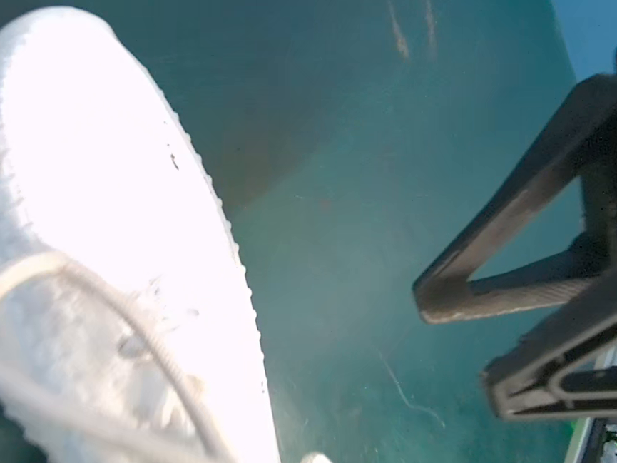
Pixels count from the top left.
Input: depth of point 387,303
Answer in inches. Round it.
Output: 11 inches
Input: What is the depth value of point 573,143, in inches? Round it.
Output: 6 inches
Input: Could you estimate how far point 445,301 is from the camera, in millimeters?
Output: 158 millimeters
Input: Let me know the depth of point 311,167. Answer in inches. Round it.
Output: 10 inches
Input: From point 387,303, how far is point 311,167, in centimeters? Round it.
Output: 9 centimeters
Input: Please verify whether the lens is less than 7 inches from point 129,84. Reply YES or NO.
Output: YES
